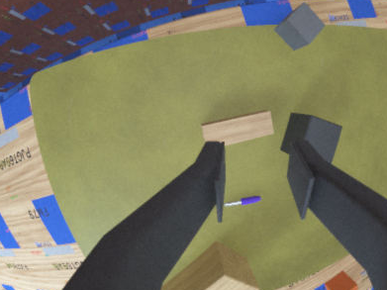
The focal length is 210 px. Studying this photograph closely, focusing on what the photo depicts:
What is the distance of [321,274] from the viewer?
0.257m

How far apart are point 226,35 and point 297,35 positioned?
6.9 cm

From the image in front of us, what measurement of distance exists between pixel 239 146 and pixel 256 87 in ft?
0.197

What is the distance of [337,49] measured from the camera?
0.182 m

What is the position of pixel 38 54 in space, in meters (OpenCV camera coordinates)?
(-0.753, -0.367, 0.726)

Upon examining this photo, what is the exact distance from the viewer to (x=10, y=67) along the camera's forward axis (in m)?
0.694

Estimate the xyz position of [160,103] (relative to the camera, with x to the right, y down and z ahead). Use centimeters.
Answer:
(-3.1, -3.8, 19.2)

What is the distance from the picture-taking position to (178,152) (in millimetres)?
202

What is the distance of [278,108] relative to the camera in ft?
0.640

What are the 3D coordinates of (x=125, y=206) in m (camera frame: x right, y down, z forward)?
(-0.075, 0.067, 0.213)

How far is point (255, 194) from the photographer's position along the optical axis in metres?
0.214

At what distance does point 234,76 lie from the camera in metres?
0.188

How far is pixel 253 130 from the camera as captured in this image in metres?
0.182

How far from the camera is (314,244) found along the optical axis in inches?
9.29

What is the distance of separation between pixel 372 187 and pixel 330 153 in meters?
0.160
